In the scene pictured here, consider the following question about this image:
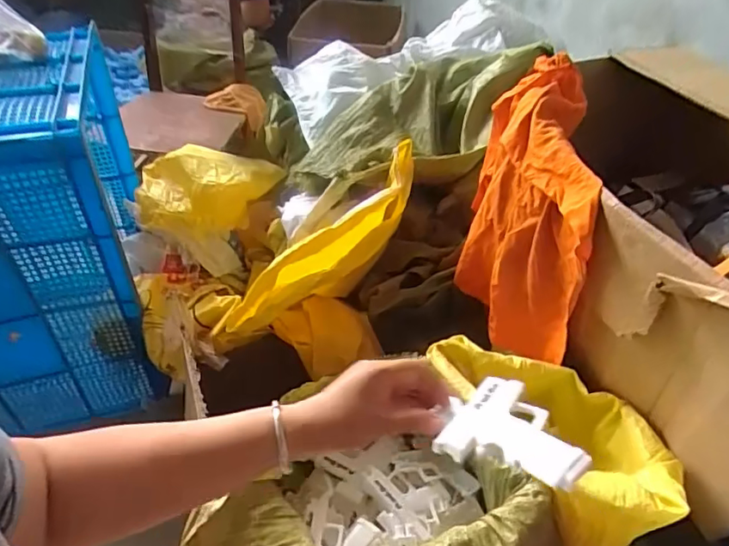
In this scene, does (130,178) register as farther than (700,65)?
Yes

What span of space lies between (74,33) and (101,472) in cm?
99.5

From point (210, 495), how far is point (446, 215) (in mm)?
957

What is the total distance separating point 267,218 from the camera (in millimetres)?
1305

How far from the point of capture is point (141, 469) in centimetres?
40.0

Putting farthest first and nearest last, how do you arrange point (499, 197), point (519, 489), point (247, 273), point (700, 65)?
point (247, 273), point (700, 65), point (499, 197), point (519, 489)

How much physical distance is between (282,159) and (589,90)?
0.813 m

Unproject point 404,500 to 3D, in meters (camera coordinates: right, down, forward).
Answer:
(0.064, 0.364, 0.848)

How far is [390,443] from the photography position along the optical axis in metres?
0.936

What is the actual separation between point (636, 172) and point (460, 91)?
19.49 inches

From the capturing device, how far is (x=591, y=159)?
1048 millimetres

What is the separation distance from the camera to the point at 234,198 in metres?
1.196

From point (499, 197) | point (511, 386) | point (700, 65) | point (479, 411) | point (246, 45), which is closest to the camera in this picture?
point (479, 411)

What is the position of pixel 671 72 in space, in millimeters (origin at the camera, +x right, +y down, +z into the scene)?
(605, -395, 1043)

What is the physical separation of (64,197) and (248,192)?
41.5 centimetres

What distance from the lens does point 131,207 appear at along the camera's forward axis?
117.9 centimetres

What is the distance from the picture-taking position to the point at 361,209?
981mm

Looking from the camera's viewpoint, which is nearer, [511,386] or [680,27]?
[511,386]

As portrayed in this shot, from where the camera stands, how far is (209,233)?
1.119 meters

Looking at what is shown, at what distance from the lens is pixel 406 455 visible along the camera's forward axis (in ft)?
3.024

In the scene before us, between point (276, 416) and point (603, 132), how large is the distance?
85.6 centimetres

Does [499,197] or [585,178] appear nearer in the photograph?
[585,178]

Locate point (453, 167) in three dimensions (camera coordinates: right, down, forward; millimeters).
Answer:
(203, -240, 1208)
